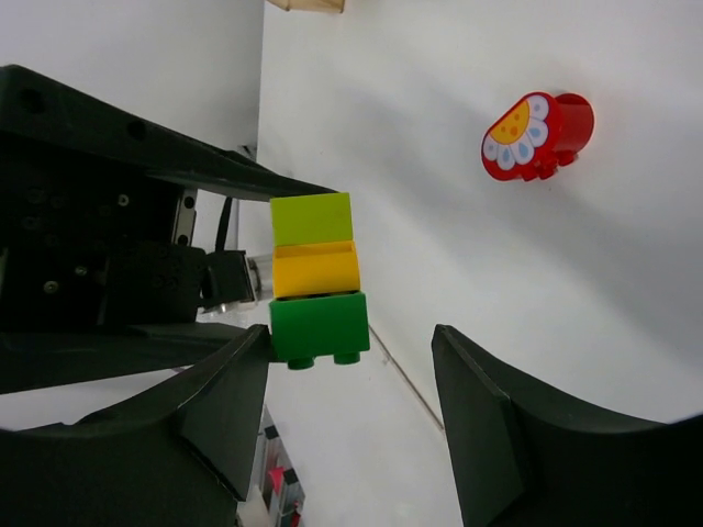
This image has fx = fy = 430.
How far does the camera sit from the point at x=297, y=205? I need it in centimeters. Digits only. 17.0
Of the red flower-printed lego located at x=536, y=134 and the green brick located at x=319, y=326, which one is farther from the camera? red flower-printed lego
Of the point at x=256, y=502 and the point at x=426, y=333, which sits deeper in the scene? point at x=256, y=502
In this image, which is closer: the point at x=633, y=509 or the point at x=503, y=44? point at x=633, y=509
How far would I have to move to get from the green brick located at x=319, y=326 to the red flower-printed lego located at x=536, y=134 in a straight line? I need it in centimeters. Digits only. 18.5
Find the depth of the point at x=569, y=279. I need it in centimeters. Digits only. 28.4
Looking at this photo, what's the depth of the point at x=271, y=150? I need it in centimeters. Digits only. 70.4
